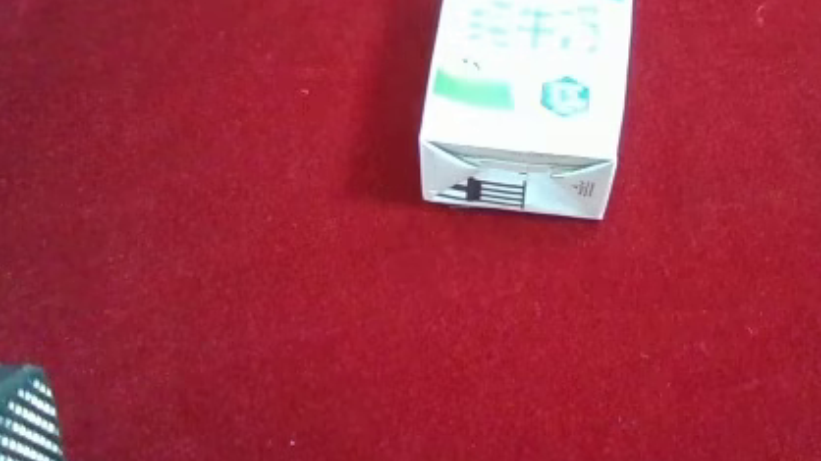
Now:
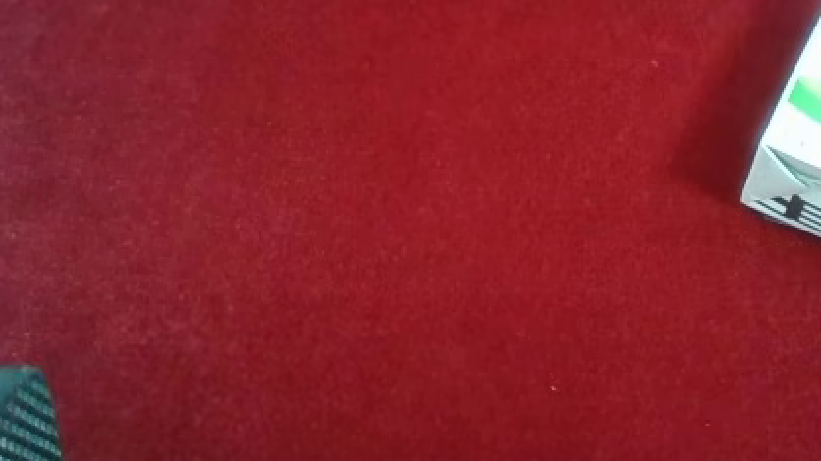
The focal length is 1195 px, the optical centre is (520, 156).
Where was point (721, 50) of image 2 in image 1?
[365, 60]
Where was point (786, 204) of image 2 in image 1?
[465, 189]
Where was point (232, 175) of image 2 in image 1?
out of view
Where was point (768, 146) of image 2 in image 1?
[428, 140]
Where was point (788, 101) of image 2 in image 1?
[434, 92]
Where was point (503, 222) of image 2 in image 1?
[196, 296]
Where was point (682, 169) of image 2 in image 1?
[360, 186]
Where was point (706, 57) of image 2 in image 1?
[352, 72]
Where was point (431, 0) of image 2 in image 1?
[55, 96]
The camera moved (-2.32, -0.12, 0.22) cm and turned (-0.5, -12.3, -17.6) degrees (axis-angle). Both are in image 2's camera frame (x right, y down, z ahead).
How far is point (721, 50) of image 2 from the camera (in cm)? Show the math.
Same point in image 1: (365, 60)
Lens distortion: small
Corrected for the turn = (365, 60) rotated by (0.5, 12.3, 17.6) degrees = (657, 47)
Shift in x = 657 − 721 = -64 px
Pixels from centre = 657 − 520 = 137 px
Depth = (focal length × move right − pixels from centre × move ahead) ÷ shift = (1195 × (-2.32) − 137 × 0.22) ÷ (-64) = (-2772.4 − 30.14) ÷ (-64) = -2802.54 ÷ (-64) = 43.8 cm
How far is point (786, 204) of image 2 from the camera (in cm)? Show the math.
Same point in image 1: (465, 189)
Lens distortion: small
Corrected for the turn = (465, 189) rotated by (0.5, 12.3, 17.6) degrees = (713, 200)
Shift in x = 713 − 786 = -73 px
Pixels from centre = 713 − 520 = 193 px
Depth = (focal length × move right − pixels from centre × move ahead) ÷ shift = (1195 × (-2.32) − 193 × 0.22) ÷ (-73) = (-2772.4 − 42.46) ÷ (-73) = -2814.86 ÷ (-73) = 38.6 cm
